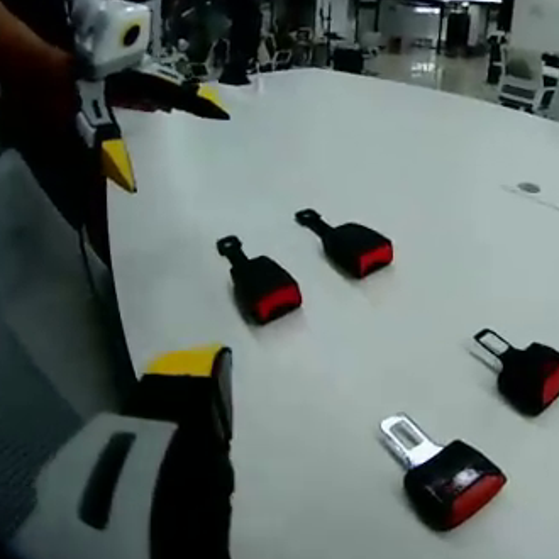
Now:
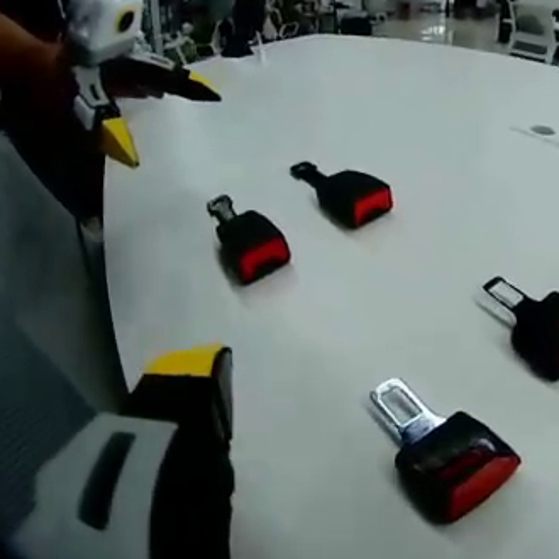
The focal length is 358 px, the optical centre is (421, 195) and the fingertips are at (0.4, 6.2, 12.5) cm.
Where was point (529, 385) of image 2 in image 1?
[512, 421]
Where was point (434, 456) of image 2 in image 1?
[437, 476]
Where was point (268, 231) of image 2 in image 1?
[281, 276]
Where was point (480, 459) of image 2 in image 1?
[474, 478]
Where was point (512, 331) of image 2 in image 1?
[498, 375]
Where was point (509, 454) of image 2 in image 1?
[497, 474]
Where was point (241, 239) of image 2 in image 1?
[254, 282]
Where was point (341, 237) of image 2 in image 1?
[347, 287]
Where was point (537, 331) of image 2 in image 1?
[520, 375]
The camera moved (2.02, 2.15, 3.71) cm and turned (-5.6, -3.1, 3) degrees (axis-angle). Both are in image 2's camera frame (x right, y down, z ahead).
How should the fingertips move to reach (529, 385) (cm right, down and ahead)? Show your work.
Same point in image 1: (512, 421)
Lens distortion: too large to triangulate
Estimated depth: about 19.2 cm
Right of the camera: about 6.7 cm
Down from the camera: about 11.8 cm
From the fingertips = (right, down, depth) - fingertips = (6.7, 11.8, 19.2) - (0.4, 6.2, 12.5) = (6.3, 5.6, 6.7) cm
Between the fingers? no
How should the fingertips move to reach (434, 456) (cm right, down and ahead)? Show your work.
Same point in image 1: (437, 476)
Lens distortion: too large to triangulate
Estimated depth: about 13.5 cm
Right of the camera: about 0.6 cm
Down from the camera: about 12.3 cm
From the fingertips = (right, down, depth) - fingertips = (0.6, 12.3, 13.5) - (0.4, 6.2, 12.5) = (0.2, 6.1, 1.0) cm
Between the fingers? no
